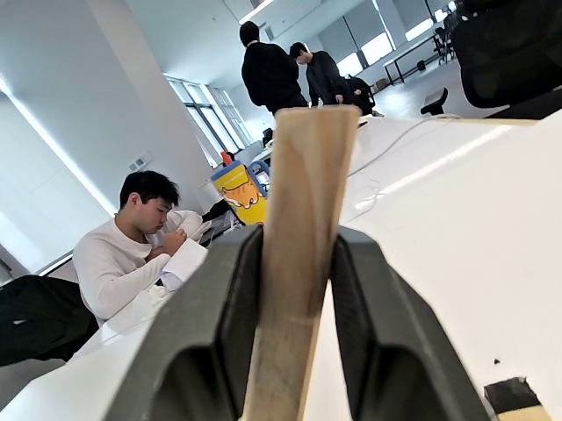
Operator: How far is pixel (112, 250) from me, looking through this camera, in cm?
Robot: 104 centimetres
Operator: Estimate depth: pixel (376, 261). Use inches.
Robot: 3 inches
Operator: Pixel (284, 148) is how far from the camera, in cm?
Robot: 8 centimetres
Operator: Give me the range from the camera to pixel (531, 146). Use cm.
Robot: 38 centimetres
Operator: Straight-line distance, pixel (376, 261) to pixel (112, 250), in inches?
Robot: 47 inches
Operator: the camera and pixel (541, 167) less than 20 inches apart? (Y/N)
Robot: Y
